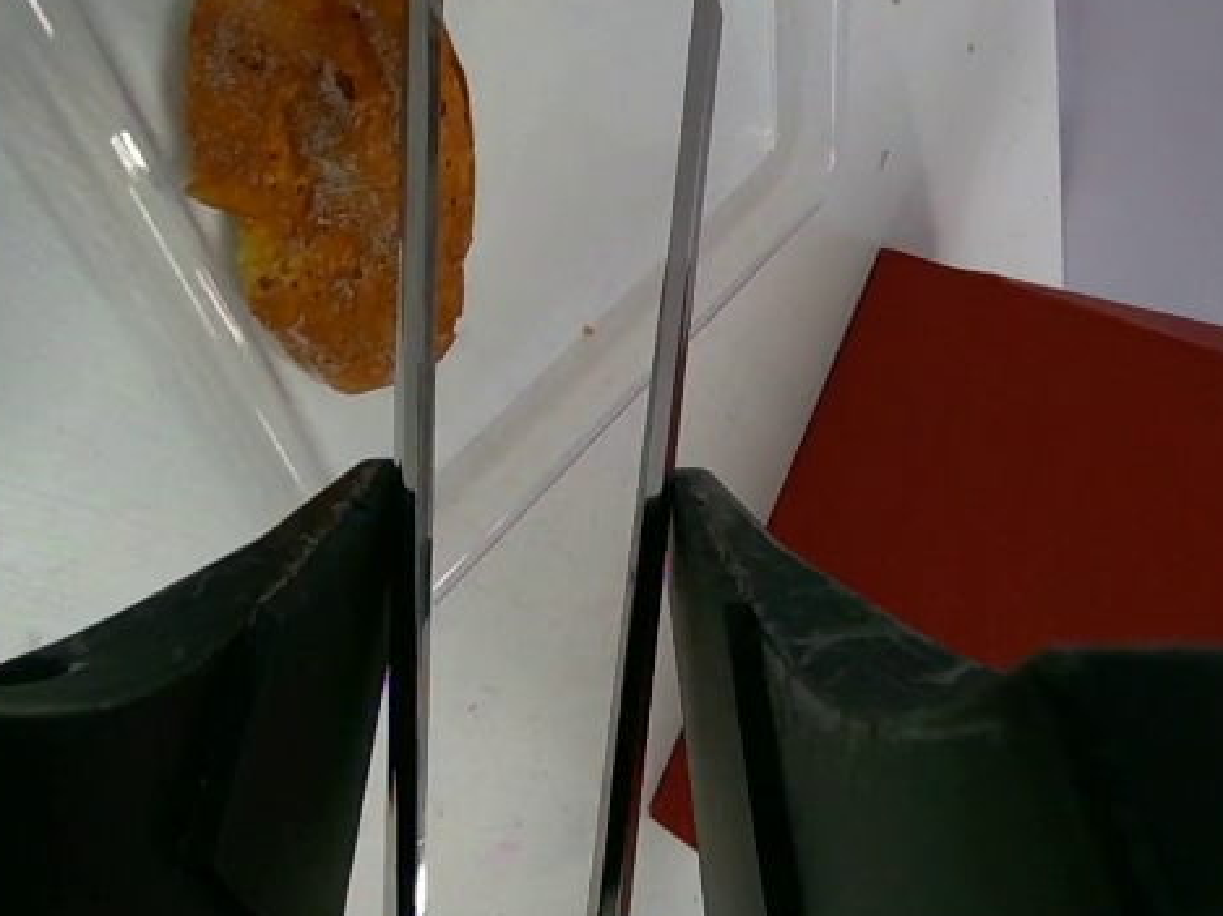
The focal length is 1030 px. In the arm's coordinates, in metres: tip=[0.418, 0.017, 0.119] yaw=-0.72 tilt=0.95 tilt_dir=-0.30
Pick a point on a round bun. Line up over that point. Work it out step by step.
Round bun: at (295, 30)
Spot straight below the gripper: (148, 294)
Gap right in the picture: about 0.027 m
Gap up in the picture: about 0.050 m
Picture right, in the arm's axes = (cos(yaw), sin(yaw)) = (cos(-0.72), sin(-0.72)) = (0.752, -0.659)
Picture up, in the arm's axes = (-sin(yaw), cos(yaw)) = (0.659, 0.752)
Move = gap right * picture right + gap up * picture up = 0.027 * (0.752, -0.659) + 0.050 * (0.659, 0.752) = (0.053, 0.020) m
Goal = tip + move = (0.418, 0.017) + (0.053, 0.020) = (0.471, 0.037) m
Distance to move = sqrt(0.053^2 + 0.020^2) = 0.057 m
Lined up before moving (within 0.02 m)? 0.057 >= 0.02, so no
